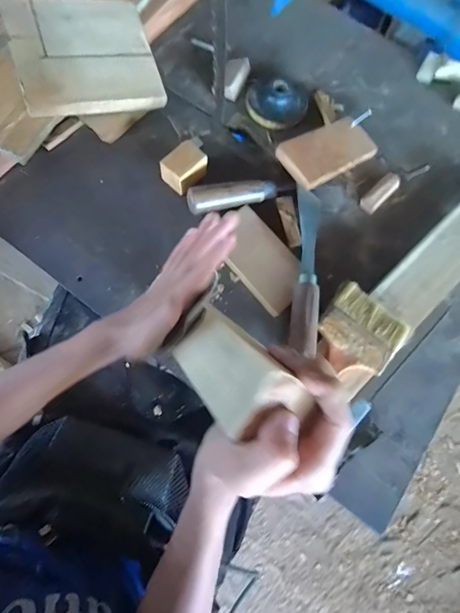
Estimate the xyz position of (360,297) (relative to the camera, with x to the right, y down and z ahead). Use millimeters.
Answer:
(154, -11, 419)

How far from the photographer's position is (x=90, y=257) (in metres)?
0.44

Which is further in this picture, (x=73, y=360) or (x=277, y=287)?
(x=277, y=287)

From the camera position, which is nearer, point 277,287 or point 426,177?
point 277,287

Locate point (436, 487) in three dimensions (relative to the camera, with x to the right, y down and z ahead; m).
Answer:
(0.657, 0.574, 1.152)

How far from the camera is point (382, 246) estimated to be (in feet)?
1.59

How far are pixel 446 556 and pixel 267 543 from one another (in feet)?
1.82

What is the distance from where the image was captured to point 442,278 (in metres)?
0.45

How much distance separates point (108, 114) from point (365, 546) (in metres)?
1.29

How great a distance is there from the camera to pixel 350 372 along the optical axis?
0.40m

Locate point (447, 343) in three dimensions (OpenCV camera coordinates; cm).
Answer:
(27.3, 4.5, 45.1)

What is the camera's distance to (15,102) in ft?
1.40

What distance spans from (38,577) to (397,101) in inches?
28.89

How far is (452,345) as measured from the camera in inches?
17.80

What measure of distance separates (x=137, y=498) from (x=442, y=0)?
1.527ft

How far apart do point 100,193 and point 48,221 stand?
0.08m

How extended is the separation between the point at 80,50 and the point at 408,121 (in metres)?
0.48

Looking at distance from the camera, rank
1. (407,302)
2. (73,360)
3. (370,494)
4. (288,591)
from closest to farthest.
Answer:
(73,360), (370,494), (407,302), (288,591)

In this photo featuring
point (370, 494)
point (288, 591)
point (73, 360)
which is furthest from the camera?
point (288, 591)

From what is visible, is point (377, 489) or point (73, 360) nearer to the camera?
point (73, 360)

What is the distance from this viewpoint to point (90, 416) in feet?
1.24

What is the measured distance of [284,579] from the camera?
102.3 cm

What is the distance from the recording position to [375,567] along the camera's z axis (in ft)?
3.49
